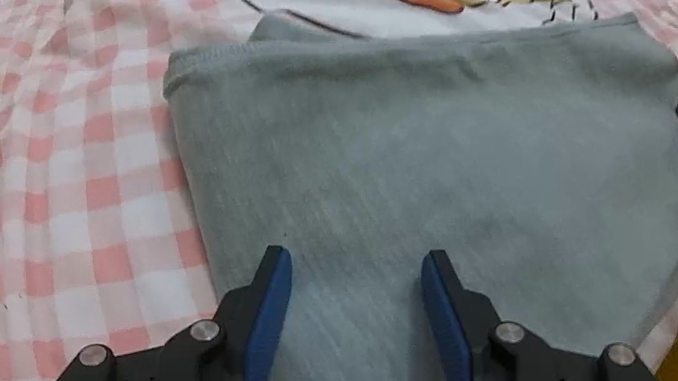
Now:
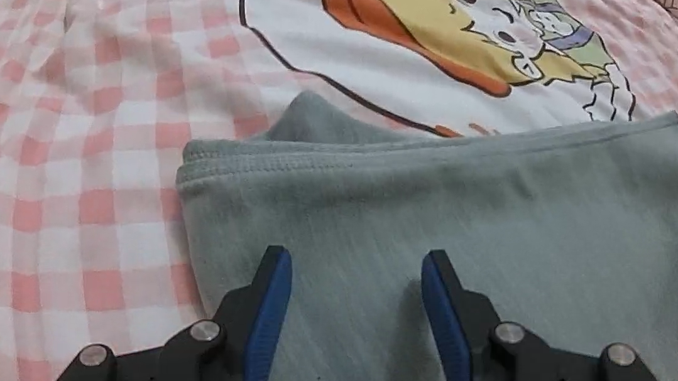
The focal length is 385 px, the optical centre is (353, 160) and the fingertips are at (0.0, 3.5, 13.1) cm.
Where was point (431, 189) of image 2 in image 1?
[381, 69]
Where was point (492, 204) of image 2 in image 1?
[444, 85]
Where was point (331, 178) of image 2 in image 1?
[289, 58]
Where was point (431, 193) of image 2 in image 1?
[382, 72]
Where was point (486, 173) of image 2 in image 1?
[432, 58]
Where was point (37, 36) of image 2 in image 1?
[40, 22]
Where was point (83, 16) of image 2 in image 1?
out of view
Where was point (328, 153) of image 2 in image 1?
[287, 44]
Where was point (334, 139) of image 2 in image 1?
[292, 44]
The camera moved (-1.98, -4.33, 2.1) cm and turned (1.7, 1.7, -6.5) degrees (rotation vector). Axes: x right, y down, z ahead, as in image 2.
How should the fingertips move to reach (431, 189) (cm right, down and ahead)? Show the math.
In image 1: (381, 69)
Lens distortion: small
Corrected for the turn = (381, 69) rotated by (-1.7, -1.7, 6.5) degrees = (379, 84)
Disparity in y = 84 − 189 = -105 px
Pixels from centre = 84 − 160 = -76 px
Depth = (focal length × move down − pixels from centre × move ahead) ÷ disparity = (385 × (-4.33) − (-76) × 2.1) ÷ (-105) = (-1667.05 − (-159.6)) ÷ (-105) = -1507.45 ÷ (-105) = 14.4 cm
Right of the camera = (x − centre x) × depth ÷ focal length = (431 − 353) × 14.4 ÷ 385 = 2.9 cm
Down from the camera = (y − centre y) × depth ÷ focal length = (189 − 160) × 14.4 ÷ 385 = 1.1 cm
Offset = (right, down, depth) − fingertips = (2.9, 1.1, 14.4) − (0.0, 3.5, 13.1) = (2.9, -2.4, 1.3) cm
Between the fingers? no
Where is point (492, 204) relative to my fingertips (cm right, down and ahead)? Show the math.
In image 1: (444, 85)
Lens distortion: small
Corrected for the turn = (444, 85) rotated by (-1.7, -1.7, 6.5) degrees = (439, 107)
Disparity in y = 107 − 204 = -97 px
Pixels from centre = 107 − 160 = -53 px
Depth = (focal length × move down − pixels from centre × move ahead) ÷ disparity = (385 × (-4.33) − (-53) × 2.1) ÷ (-97) = (-1667.05 − (-111.3)) ÷ (-97) = -1555.75 ÷ (-97) = 16.0 cm
Right of the camera ≈ 6.1 cm
Down from the camera ≈ 2.0 cm
Offset = (right, down, depth) − fingertips = (6.1, 2.0, 16.0) − (0.0, 3.5, 13.1) = (6.1, -1.5, 2.9) cm
Between the fingers? no
